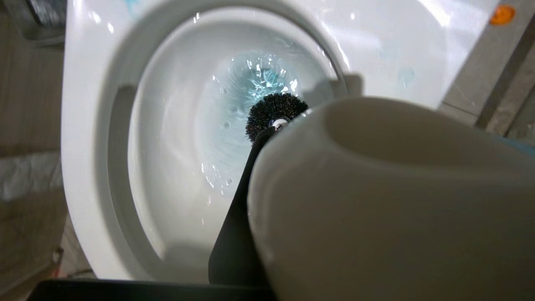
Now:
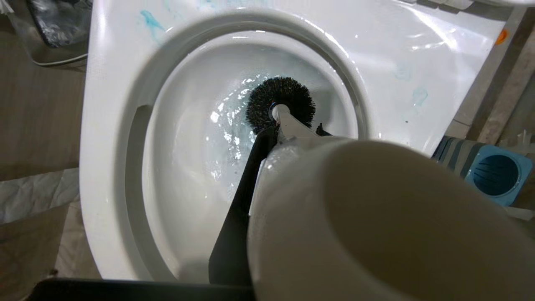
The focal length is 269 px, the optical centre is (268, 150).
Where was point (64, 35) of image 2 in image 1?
[57, 15]
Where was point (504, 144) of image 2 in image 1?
[513, 135]
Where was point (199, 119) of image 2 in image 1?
[190, 101]
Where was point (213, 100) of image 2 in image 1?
[203, 81]
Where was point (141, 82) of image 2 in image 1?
[121, 59]
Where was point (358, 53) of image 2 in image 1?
[341, 28]
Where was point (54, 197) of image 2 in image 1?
[53, 177]
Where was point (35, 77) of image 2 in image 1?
[34, 58]
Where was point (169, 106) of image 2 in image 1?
[154, 86]
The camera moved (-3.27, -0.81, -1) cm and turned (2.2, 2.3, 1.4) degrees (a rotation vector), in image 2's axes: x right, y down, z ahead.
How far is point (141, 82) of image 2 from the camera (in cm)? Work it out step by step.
Same point in image 1: (121, 59)
Lens distortion: small
Without the rotation = (121, 59) rotated by (-2.2, -2.3, -1.4) degrees = (106, 72)
Parallax in x = 106 - 141 = -35 px
Pixels from centre = 106 - 268 = -162 px
Depth = (focal length · move right - pixels from centre · move ahead) / parallax = (269 · (-3.27) - (-162) · (-1)) / (-35) = (-879.63 - 162) / (-35) = -1041.63 / (-35) = 29.8 cm
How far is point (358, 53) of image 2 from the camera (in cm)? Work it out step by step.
Same point in image 1: (341, 28)
Lens distortion: small
Without the rotation = (341, 28) rotated by (-2.2, -2.3, -1.4) degrees = (326, 40)
Parallax in x = 326 - 358 = -32 px
Pixels from centre = 326 - 268 = 58 px
Depth = (focal length · move right - pixels from centre · move ahead) / parallax = (269 · (-3.27) - 58 · (-1)) / (-32) = (-879.63 - (-58)) / (-32) = -821.63 / (-32) = 25.7 cm
